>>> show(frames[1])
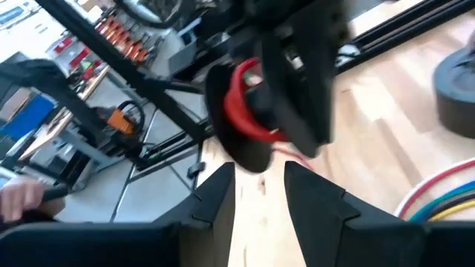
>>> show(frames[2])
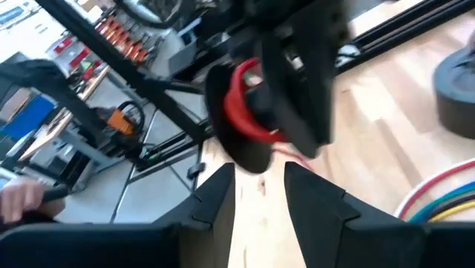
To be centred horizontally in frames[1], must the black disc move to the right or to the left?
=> left
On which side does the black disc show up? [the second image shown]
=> right
